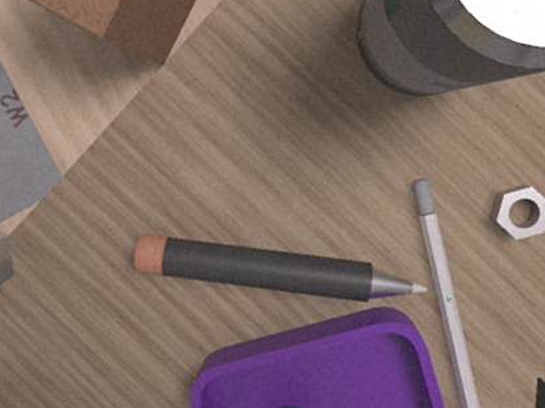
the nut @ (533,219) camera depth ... 0.254 m
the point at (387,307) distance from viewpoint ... 0.266 m
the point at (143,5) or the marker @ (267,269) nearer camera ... the point at (143,5)
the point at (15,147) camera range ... 0.265 m
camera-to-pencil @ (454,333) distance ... 0.261 m
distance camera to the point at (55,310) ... 0.274 m
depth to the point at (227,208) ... 0.265 m
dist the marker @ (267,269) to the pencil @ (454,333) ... 0.084 m
